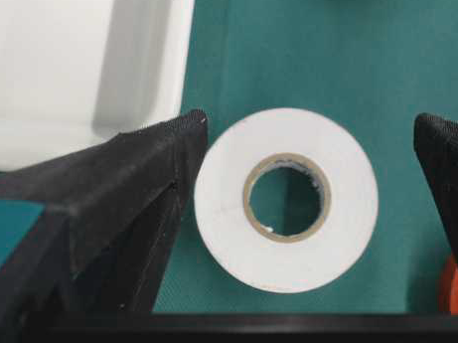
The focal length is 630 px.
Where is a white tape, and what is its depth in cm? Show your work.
Position in the image: (339, 194)
Opposite edges: (286, 108), (286, 292)
Span in pixels = 292 - 108 = 184 px
Real span ≈ 7.5 cm
Depth = focal length * real span / span in pixels = 630 * 7.5 / 184 = 25.7 cm
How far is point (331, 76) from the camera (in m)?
0.296
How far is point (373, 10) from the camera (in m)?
0.307
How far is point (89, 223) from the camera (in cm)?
9.5
